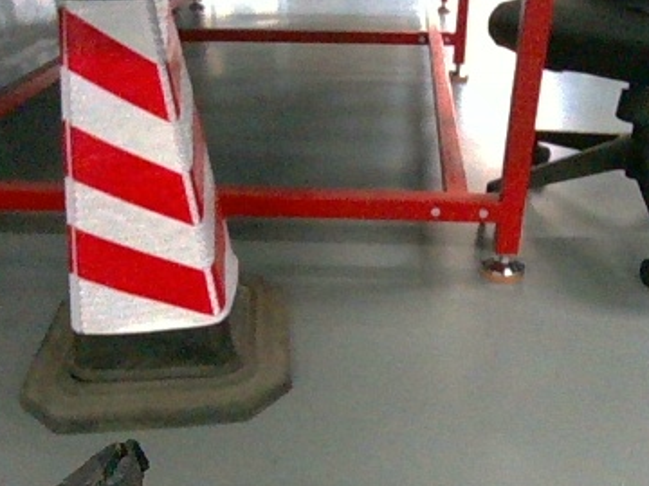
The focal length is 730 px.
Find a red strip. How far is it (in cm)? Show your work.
Location: (109, 168)
Endpoints: (70, 151), (188, 204)
Size in pixels = √((188 - 70)² + (204 - 151)²) = 129 px
Actual size ≈ 15.2 cm
Distance = focal length · actual size / size in pixels = 730 · 15.2 / 129 = 86.0 cm
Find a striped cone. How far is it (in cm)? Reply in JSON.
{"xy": [161, 339], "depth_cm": 98.3}
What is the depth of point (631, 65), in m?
1.112
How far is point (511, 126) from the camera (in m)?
1.167
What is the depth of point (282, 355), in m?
1.058
